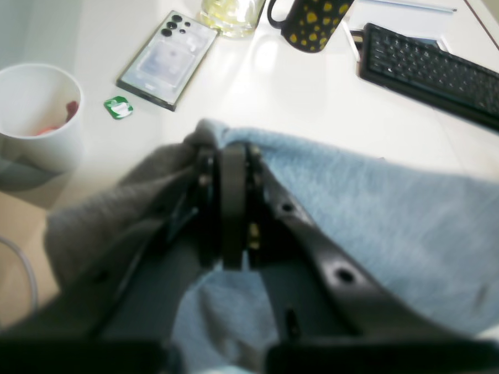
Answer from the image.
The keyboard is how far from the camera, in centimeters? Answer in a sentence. In camera coordinates, the keyboard has a depth of 52.2cm.
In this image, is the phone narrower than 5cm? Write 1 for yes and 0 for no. 0
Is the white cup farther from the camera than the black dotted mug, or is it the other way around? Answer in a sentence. Of the white cup and the black dotted mug, the more remote from the camera is the black dotted mug.
